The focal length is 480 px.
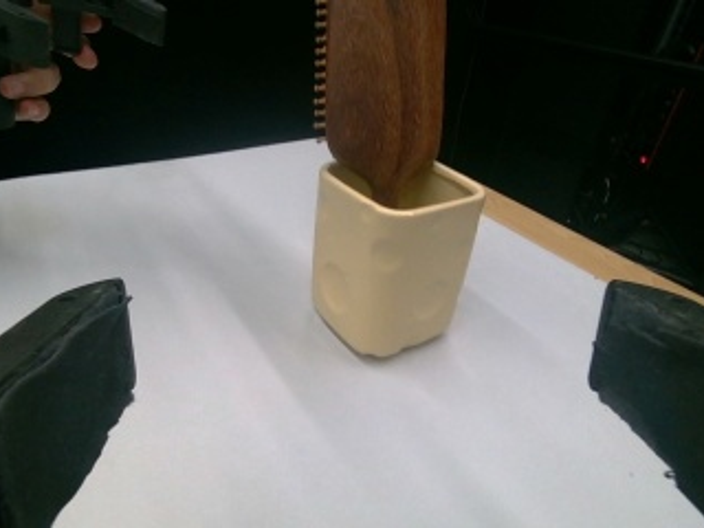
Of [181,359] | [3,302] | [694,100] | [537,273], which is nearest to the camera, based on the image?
[181,359]

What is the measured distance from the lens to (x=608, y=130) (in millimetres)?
1572

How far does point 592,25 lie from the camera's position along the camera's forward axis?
1.425 meters

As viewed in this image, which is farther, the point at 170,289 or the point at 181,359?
the point at 170,289

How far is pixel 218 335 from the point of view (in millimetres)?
319

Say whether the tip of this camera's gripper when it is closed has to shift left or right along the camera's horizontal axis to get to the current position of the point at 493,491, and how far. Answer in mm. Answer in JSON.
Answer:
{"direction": "right", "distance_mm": 70}

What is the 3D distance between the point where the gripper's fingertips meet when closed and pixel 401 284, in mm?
167

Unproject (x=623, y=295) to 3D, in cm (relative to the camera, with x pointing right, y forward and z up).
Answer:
(4.3, 7.9, -0.5)

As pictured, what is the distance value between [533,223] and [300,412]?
383mm

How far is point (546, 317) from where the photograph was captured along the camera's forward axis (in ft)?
1.231

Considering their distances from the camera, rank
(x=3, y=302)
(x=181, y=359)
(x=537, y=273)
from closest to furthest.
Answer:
1. (x=181, y=359)
2. (x=3, y=302)
3. (x=537, y=273)

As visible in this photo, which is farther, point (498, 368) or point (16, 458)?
point (498, 368)

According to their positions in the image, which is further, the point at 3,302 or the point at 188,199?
the point at 188,199

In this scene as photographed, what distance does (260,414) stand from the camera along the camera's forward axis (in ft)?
0.881

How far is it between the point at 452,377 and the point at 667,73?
1.024m

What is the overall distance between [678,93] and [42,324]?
209.1cm

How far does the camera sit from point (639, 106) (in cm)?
171.5

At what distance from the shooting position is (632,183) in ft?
6.036

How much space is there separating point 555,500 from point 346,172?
0.213m

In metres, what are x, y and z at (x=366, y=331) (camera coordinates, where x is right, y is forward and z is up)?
(0.008, 0.297, -0.041)

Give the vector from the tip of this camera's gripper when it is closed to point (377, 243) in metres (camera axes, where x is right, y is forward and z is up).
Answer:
(0.012, 0.149, 0.018)

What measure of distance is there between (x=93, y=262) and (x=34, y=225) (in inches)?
3.53

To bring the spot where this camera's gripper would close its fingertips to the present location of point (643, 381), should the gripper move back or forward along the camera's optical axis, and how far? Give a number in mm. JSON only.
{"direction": "back", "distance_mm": 37}

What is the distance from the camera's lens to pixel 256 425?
0.262 metres

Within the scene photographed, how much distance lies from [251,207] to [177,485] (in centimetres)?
30.1

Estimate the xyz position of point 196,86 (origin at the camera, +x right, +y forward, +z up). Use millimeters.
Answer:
(-244, 732, 278)

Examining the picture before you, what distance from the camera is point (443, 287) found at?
303 millimetres
